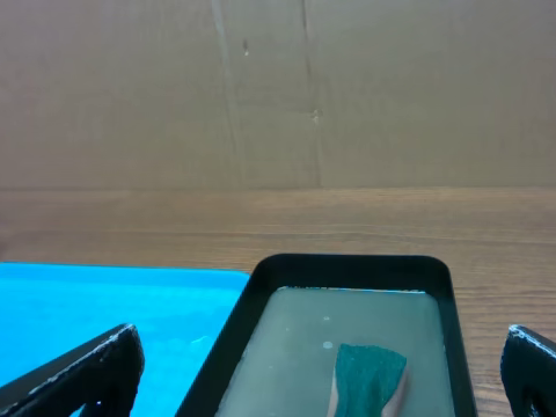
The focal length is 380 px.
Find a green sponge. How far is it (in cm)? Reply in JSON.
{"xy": [371, 366], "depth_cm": 29.4}
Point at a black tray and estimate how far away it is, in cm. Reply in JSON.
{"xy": [304, 271], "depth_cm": 39.6}
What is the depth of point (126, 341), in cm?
8.9
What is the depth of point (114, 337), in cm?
8.4
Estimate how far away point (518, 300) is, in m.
0.359
